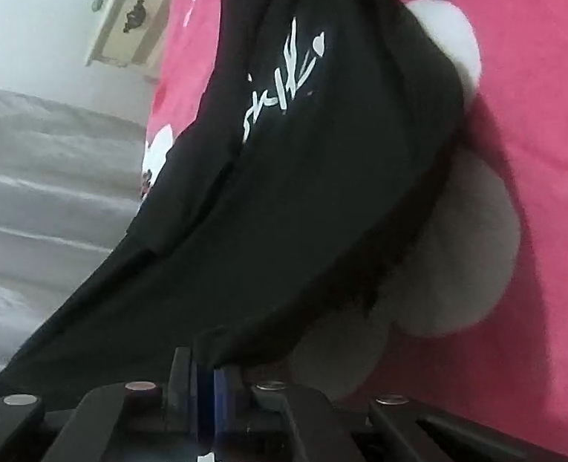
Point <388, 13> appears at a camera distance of 31 centimeters.
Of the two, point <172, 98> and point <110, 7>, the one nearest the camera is point <172, 98>.
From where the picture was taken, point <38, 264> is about 143 centimeters away.
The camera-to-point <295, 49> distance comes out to 41 centimeters.
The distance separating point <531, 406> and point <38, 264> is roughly 146 centimeters.
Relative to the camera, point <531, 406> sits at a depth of 19 centimeters.
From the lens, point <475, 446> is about 8 centimeters away.
